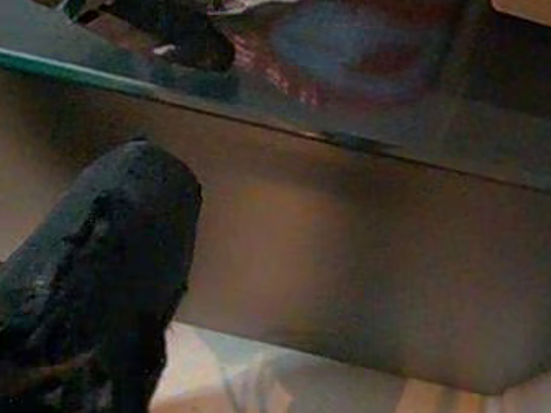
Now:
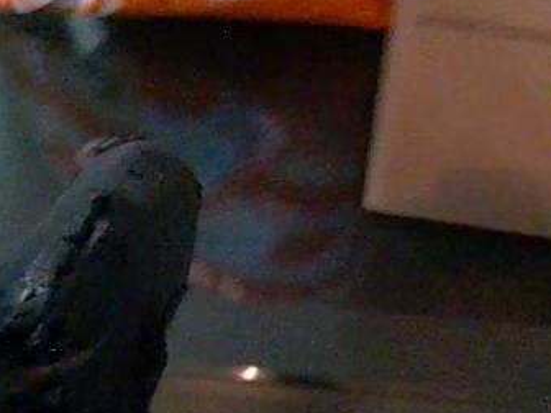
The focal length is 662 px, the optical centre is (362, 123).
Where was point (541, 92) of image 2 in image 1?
out of view
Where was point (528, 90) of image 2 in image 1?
out of view
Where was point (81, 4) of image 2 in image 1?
out of view
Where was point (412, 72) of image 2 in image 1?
out of view
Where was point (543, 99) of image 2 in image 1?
out of view
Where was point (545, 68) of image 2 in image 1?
out of view
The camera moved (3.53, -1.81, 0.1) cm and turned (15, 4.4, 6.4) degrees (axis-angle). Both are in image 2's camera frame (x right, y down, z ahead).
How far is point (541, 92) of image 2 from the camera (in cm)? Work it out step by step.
Same point in image 1: out of view, so can't triangulate
Depth ≈ 29.5 cm
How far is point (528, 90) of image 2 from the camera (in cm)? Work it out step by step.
Same point in image 1: out of view, so can't triangulate
Depth ≈ 29.5 cm
